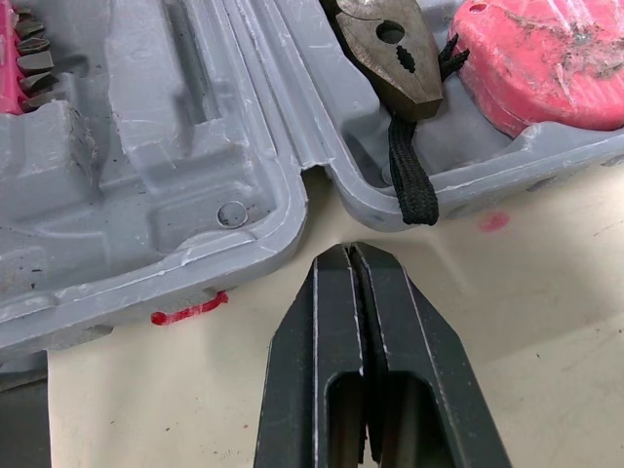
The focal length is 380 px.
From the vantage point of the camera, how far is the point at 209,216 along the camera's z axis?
3.91 inches

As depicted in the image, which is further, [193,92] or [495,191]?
[193,92]

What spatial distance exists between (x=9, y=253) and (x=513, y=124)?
13.6cm

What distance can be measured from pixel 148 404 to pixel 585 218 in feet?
0.429

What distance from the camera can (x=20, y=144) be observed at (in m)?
0.093

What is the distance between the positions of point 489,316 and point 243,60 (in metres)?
0.096

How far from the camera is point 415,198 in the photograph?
0.258ft

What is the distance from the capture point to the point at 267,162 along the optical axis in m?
0.089

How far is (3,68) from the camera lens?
104mm

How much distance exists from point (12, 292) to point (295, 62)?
9.2 cm

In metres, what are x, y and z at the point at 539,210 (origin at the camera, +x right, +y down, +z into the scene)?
(0.066, -0.007, 0.111)

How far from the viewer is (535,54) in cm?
9.8

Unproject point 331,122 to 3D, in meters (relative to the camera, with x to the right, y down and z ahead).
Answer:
(0.004, -0.027, 0.093)

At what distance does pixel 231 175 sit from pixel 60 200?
4.4 cm

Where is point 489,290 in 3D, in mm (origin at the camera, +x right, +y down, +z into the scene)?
(48, 15, 104)

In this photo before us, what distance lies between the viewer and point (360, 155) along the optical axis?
4.11 inches

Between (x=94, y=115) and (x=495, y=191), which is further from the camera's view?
(x=94, y=115)

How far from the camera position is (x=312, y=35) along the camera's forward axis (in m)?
0.108

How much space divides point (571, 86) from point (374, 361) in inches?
3.37

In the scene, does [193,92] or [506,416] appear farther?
[193,92]

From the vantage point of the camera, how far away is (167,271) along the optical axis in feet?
0.252
